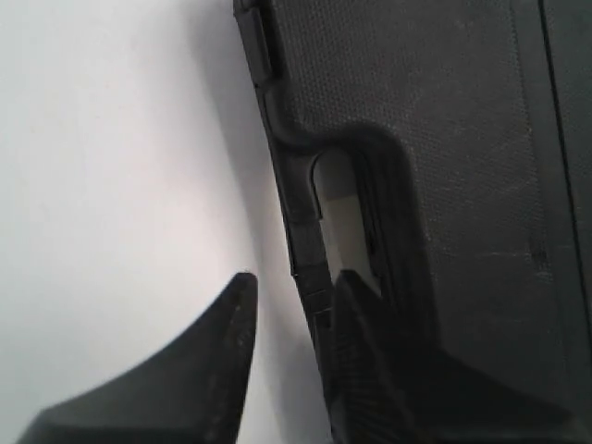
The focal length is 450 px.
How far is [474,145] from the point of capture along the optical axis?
180 mm

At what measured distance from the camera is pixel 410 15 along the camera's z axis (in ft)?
0.566

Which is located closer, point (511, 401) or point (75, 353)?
point (511, 401)

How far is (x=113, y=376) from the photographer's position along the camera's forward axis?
22.8 centimetres

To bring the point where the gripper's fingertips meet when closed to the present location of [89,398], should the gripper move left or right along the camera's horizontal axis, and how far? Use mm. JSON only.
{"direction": "left", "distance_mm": 29}

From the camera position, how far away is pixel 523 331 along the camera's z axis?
191 mm

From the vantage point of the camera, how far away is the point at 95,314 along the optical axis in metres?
0.223

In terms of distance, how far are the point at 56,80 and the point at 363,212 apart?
0.154 metres

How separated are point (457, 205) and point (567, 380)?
0.094 meters

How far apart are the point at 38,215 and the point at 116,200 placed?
3.5 centimetres

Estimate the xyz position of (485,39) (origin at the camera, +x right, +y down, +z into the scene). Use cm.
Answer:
(7.4, -6.3, 17.8)

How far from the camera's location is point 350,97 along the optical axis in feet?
0.562

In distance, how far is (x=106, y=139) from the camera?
215mm

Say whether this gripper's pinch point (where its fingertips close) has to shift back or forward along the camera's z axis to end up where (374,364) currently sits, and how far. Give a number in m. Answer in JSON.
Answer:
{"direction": "back", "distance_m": 0.042}

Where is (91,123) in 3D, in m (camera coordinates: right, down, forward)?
(-0.095, -0.036, 0.214)

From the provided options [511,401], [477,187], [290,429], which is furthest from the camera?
[290,429]

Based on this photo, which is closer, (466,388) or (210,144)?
(466,388)

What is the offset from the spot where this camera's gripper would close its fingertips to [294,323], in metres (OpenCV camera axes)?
(-0.002, 0.032, 0.120)

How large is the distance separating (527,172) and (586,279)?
0.179 feet

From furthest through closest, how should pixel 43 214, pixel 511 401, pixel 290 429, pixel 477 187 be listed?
pixel 290 429 → pixel 43 214 → pixel 477 187 → pixel 511 401

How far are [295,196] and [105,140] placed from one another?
0.096m

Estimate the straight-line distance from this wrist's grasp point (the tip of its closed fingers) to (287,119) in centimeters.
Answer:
8.2

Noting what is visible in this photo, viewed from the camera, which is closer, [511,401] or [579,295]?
[511,401]

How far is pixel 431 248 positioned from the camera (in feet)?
0.597

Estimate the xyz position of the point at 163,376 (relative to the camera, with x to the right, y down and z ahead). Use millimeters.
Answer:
(-19, 26, 68)

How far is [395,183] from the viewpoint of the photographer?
18.3cm
